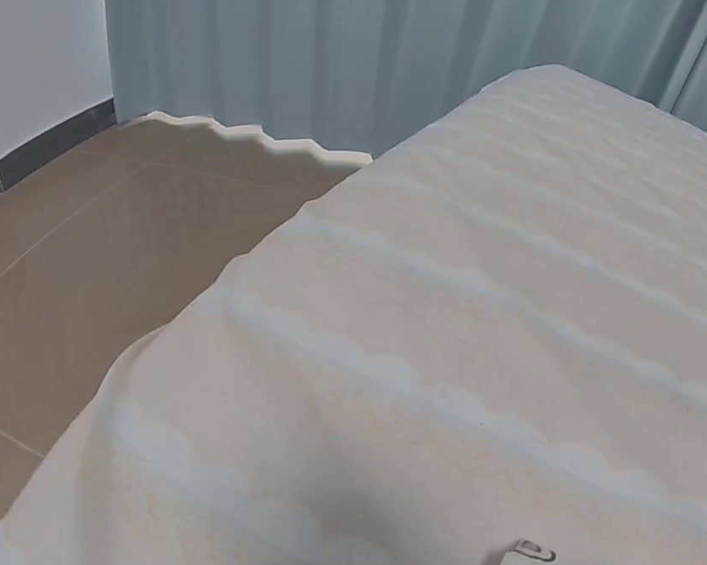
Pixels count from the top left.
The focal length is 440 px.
The camera depth at the spot at pixel (236, 429) is 6.5in.
In the real scene, the spot at pixel (157, 406) and the spot at pixel (219, 364) are separated by 1.2in, point to point.
In camera coordinates, the spot at pixel (352, 146) has a depth of 53.9in.
Of the spot at pixel (219, 364) and the spot at pixel (323, 546), the one in front from the camera's view is the spot at pixel (323, 546).
The distance between the camera and the spot at pixel (292, 462) comes out to 6.0in.
Measured from the camera, the spot at pixel (529, 551) is 4.7in away.
The distance of the spot at pixel (323, 546) from the spot at pixel (292, 462) is about 1.3in.
